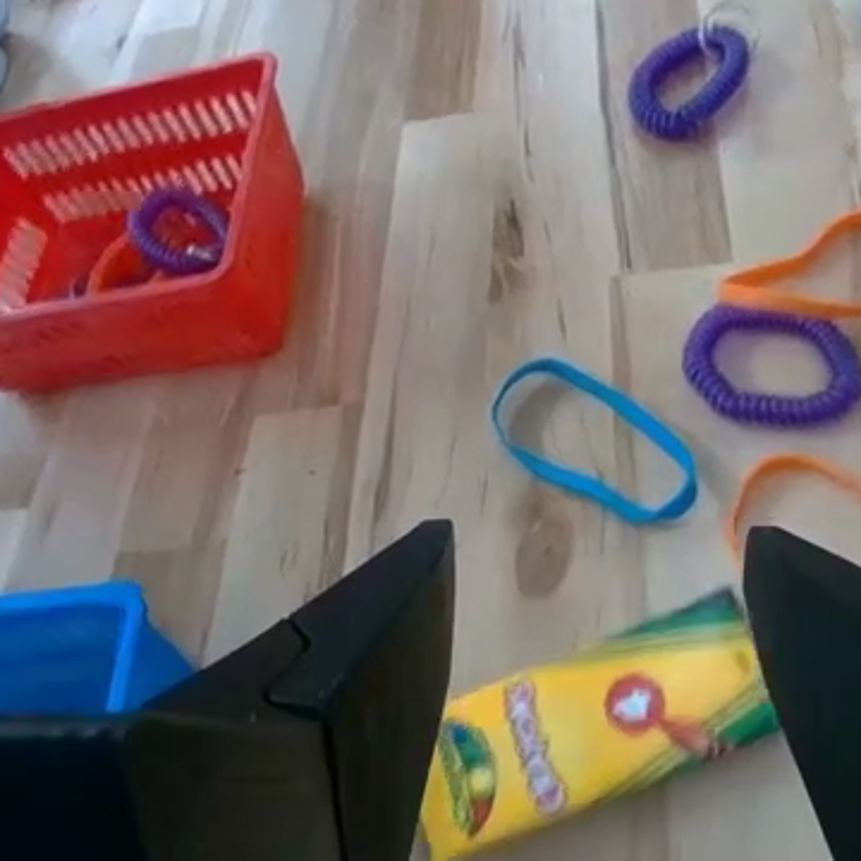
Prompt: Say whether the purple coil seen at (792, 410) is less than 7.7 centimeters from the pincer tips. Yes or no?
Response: No.

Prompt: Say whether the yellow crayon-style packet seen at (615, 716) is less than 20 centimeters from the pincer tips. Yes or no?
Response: Yes.

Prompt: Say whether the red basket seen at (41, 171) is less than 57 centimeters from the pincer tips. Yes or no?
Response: Yes.

